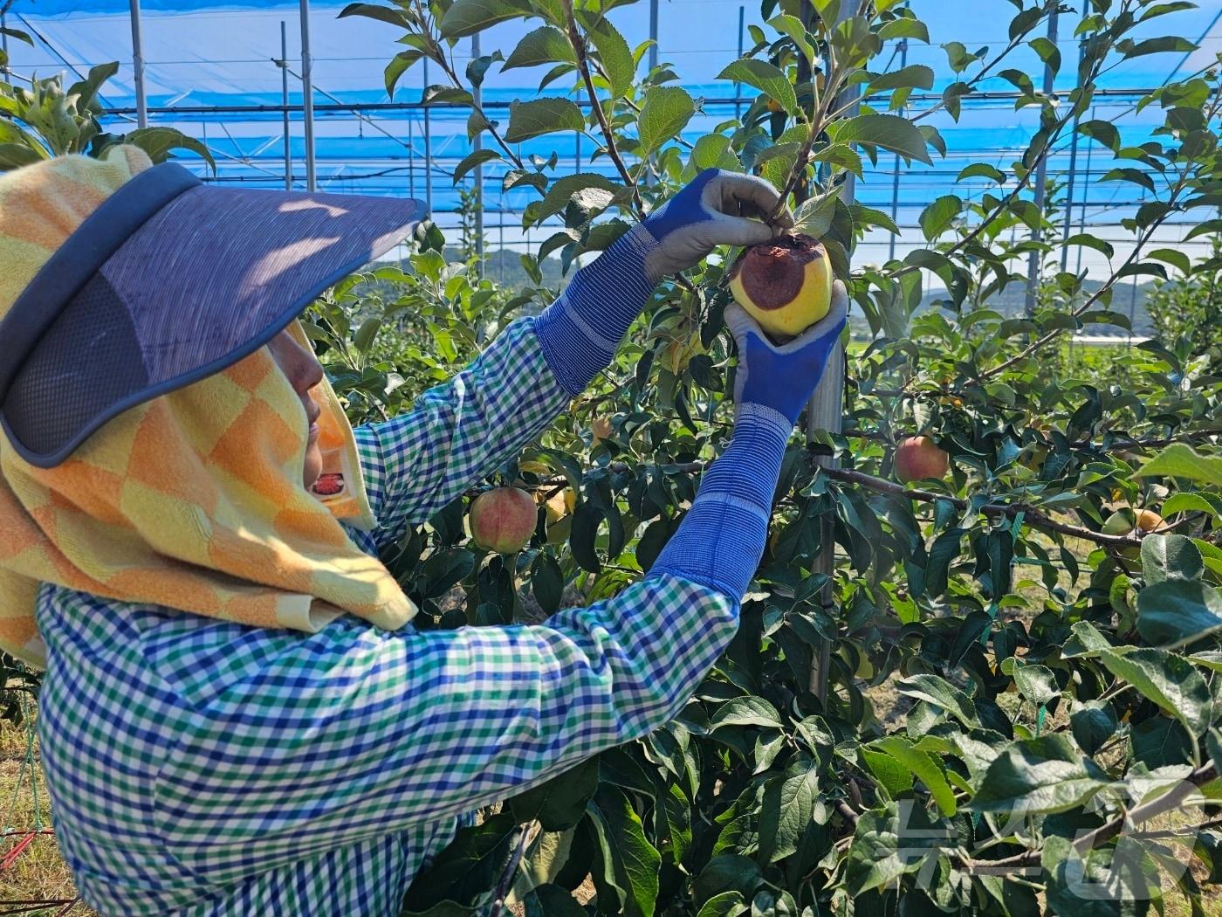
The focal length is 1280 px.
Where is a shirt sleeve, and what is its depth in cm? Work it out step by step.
Position in the image: (425, 723)
Edge pixels: (156, 806), (733, 625)
Apparent span = sqrt((733 - 156)**2 + (806 - 625)**2) = 605 px
Real span ~ 39.3 cm
Depth = focal length * real span / apparent span = 1280 * 39.3 / 605 = 83.1 cm
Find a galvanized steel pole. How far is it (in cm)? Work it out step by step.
Position in the image: (1041, 182)
Edge pixels: (1029, 314), (1053, 6)
Apparent span = sqrt((1053 - 1029)**2 + (314 - 6)**2) = 309 px
Real span ~ 109.2 cm
Depth = focal length * real span / apparent span = 1280 * 109.2 / 309 = 452.3 cm
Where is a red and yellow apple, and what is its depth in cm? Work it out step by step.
Position in the image: (784, 284)
Edge pixels: (758, 321), (815, 238)
Apparent span = sqrt((815 - 758)**2 + (321 - 238)**2) = 101 px
Real span ~ 8.7 cm
Depth = focal length * real span / apparent span = 1280 * 8.7 / 101 = 110.3 cm
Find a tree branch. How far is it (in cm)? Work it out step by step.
Position in the image: (986, 510)
Edge pixels: (825, 471), (1140, 541)
Apparent span = sqrt((1140 - 825)**2 + (541 - 471)**2) = 323 px
Real span ~ 30.9 cm
Depth = focal length * real span / apparent span = 1280 * 30.9 / 323 = 122.5 cm
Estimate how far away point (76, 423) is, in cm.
79.1
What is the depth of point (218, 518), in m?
0.83
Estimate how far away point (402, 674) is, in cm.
83.2
